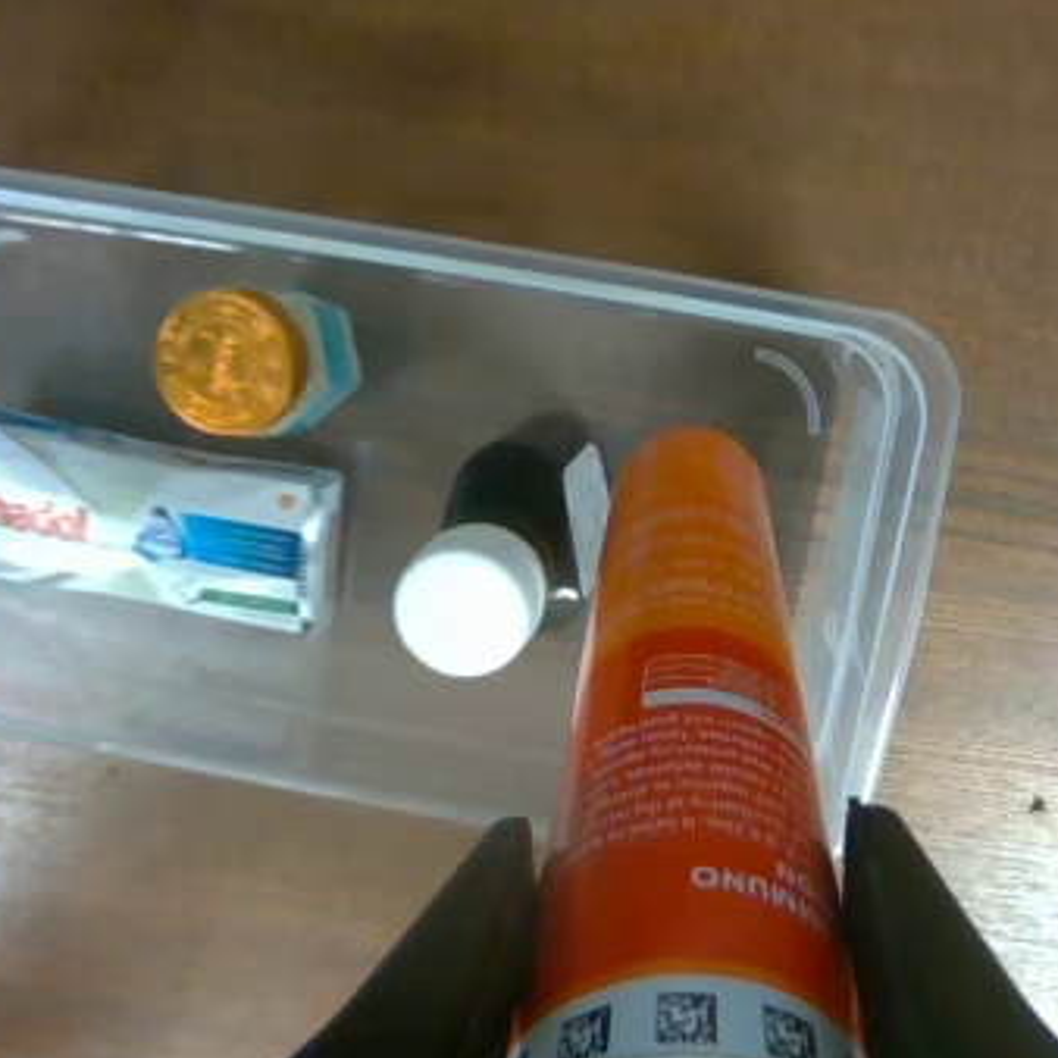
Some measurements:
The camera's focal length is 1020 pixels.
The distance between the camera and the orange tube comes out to 0.077 metres.
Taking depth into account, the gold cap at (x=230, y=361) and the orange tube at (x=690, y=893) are 0.234 metres apart.
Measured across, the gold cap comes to 0.041 metres.
